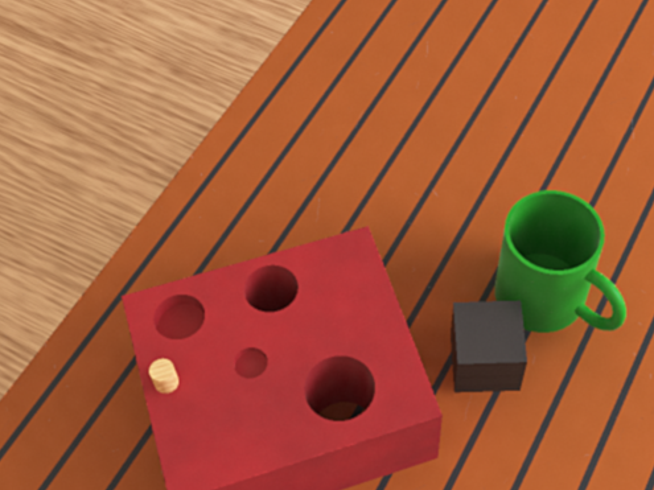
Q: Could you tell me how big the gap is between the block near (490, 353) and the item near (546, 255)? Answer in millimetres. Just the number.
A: 6
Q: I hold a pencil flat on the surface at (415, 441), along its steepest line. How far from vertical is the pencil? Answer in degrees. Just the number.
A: 0
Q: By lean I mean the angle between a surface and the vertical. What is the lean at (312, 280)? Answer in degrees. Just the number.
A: 90
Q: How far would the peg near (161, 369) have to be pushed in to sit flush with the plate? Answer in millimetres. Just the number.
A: 19
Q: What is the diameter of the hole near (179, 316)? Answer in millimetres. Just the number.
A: 35
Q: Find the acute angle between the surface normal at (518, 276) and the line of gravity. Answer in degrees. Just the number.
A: 90
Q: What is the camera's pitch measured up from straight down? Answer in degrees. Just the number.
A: 32
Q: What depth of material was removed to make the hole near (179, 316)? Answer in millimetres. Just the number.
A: 14
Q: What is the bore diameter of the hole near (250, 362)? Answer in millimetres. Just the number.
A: 23
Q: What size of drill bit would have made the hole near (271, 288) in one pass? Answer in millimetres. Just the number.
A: 38
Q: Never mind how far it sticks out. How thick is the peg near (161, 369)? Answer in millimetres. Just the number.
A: 16
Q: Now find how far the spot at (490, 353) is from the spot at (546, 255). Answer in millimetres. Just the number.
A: 128
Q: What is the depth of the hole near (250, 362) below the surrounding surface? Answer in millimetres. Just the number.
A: 6
